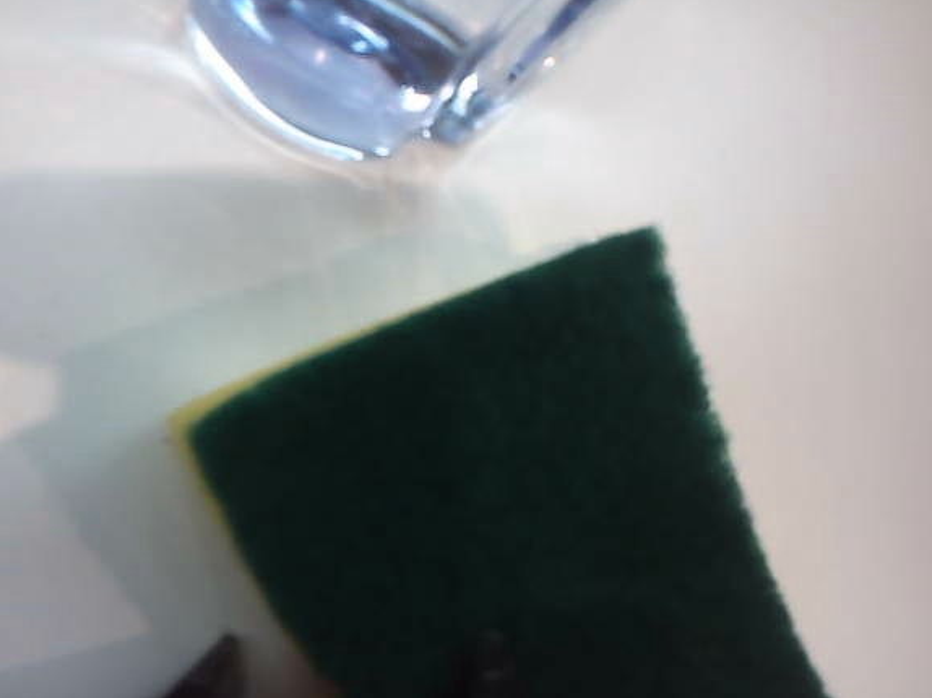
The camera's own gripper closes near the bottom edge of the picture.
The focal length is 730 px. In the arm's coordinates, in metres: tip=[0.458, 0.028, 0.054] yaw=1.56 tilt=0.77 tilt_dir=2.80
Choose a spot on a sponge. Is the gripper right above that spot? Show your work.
Sponge: at (526, 515)
Where the gripper would land: (339, 653)
Gap right in the picture ≈ 0.028 m
Gap up in the picture ≈ 0.020 m
Picture right, in the arm's axes = (cos(yaw), sin(yaw)) = (cos(1.56), sin(1.56)) = (0.011, 1.000)
Picture up, in the arm's axes = (-sin(yaw), cos(yaw)) = (-1.000, 0.011)
Move = gap right × picture right + gap up × picture up = 0.028 × (0.011, 1.000) + 0.020 × (-1.000, 0.011) = (-0.020, 0.028) m
Target = tip + move = (0.458, 0.028) + (-0.020, 0.028) = (0.438, 0.056) m
Distance to move = √((-0.020)² + 0.028²) = 0.034 m
Lined up (within 0.02 m)? 0.034 ≥ 0.02, so no
